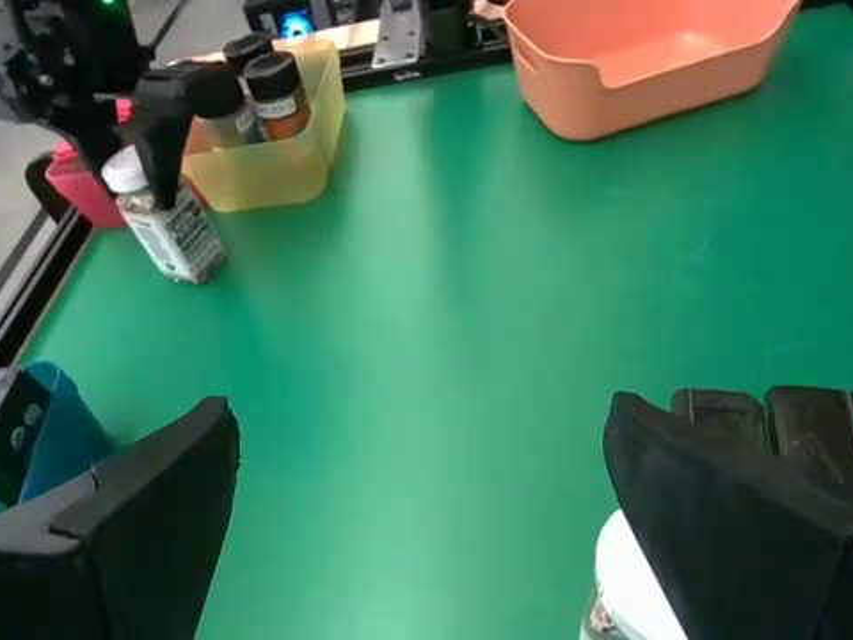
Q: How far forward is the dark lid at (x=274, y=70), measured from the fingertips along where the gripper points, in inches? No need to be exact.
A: 16 inches
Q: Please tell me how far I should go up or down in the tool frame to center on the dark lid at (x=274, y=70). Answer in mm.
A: up: 91 millimetres
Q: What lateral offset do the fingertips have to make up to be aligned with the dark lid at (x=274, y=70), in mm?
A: left: 86 millimetres
